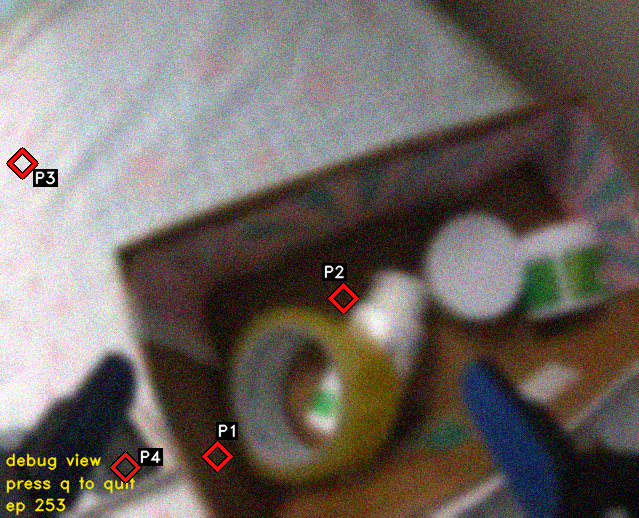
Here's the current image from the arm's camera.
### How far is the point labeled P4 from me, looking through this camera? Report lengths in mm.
Roughly 223 mm

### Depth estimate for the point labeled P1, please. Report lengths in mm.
Roughly 180 mm

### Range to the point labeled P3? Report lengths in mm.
Roughly 290 mm

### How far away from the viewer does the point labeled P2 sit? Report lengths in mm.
Roughly 267 mm

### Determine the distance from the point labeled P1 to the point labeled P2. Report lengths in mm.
Roughly 135 mm

